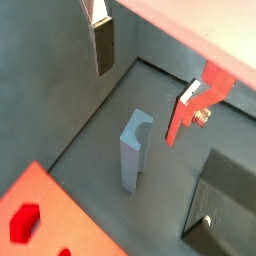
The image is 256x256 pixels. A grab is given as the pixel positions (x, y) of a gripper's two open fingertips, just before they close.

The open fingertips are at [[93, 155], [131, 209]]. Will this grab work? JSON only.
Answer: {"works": false, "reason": "misses"}

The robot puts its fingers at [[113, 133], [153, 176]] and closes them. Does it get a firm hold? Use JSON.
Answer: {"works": true}

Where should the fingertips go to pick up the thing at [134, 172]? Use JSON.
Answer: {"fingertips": [[117, 132], [153, 161]]}

